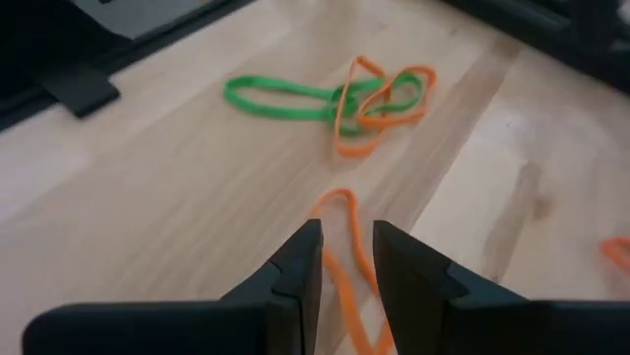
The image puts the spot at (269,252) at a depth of 0.141m.
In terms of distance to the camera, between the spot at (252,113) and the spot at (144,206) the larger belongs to the spot at (252,113).
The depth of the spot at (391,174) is 0.175m.
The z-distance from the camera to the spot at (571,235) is 0.171m.
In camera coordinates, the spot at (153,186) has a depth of 0.149m.
